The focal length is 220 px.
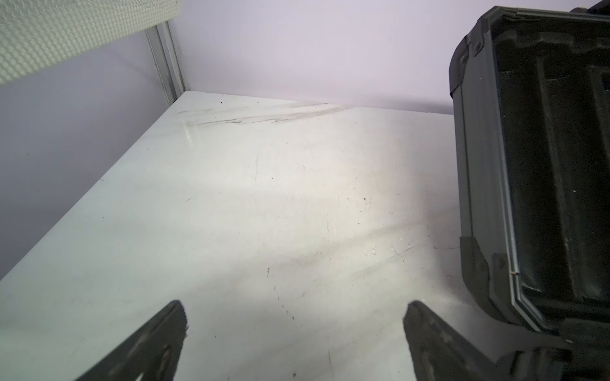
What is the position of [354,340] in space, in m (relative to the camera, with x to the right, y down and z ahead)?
(0.035, 0.099, 0.158)

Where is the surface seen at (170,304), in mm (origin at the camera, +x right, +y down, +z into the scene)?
(-55, 44, 90)

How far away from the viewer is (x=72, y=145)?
23.1 centimetres

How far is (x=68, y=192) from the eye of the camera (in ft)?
0.75

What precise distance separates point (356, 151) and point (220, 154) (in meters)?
0.19

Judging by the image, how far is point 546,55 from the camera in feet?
0.65

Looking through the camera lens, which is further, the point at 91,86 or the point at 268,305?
the point at 91,86

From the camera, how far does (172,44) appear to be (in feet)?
1.20

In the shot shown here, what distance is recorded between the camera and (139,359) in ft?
0.23

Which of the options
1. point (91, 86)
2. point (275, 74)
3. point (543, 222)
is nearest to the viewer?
point (543, 222)

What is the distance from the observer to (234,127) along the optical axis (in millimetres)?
341

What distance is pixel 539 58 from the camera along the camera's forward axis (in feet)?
0.66

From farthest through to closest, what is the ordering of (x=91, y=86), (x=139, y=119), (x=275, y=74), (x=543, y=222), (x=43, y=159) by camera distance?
(x=275, y=74), (x=139, y=119), (x=91, y=86), (x=43, y=159), (x=543, y=222)

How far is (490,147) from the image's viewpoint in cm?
15.7

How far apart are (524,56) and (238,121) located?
338 mm

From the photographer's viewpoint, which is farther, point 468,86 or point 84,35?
point 468,86

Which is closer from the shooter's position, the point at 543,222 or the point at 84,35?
the point at 84,35

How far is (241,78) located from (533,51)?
0.41 m

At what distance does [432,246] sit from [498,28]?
0.18 meters

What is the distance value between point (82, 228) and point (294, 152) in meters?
0.24

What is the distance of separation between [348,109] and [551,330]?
1.148 feet

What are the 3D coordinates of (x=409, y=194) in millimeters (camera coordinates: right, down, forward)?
(121, 4, 260)

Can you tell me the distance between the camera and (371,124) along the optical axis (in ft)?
1.21
